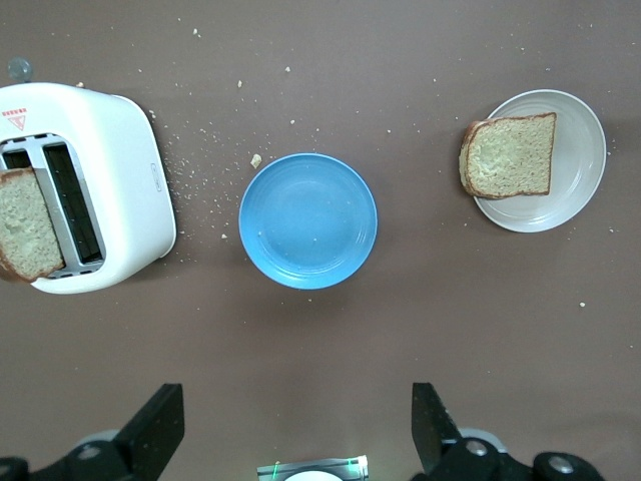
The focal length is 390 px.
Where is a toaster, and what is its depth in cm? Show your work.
Position in the image: (87, 142)
Edges: (58, 84), (113, 283)
Apparent size = sqrt((113 - 58)^2 + (283 - 84)^2) = 206 px
True size ≈ 21.1 cm
Depth = focal length * true size / apparent size = 390 * 21.1 / 206 = 39.9 cm
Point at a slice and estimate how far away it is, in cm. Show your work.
Position in the image: (506, 150)
Edges: (506, 117), (512, 195)
Apparent size = sqrt((512 - 506)^2 + (195 - 117)^2) = 78 px
True size ≈ 10.6 cm
Depth = focal length * true size / apparent size = 390 * 10.6 / 78 = 53.0 cm
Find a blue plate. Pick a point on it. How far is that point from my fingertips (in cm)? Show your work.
Where the fingertips would meet: pixel (299, 391), depth ≈ 16.4 cm
Blue plate: pixel (307, 222), depth ≈ 57.7 cm
Ahead = object depth - fingertip depth = 57.7 - 16.4 = 41.3 cm
Right of the fingertips ≈ -1.3 cm
Down from the fingertips ≈ -9.5 cm
Straight-line distance = sqrt(ahead^2 + right^2 + down^2) = sqrt(41.3^2 + (-1.3)^2 + (-9.5)^2) = 42.4 cm
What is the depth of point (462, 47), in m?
0.528
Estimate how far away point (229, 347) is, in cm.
63.0
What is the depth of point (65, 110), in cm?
38.3
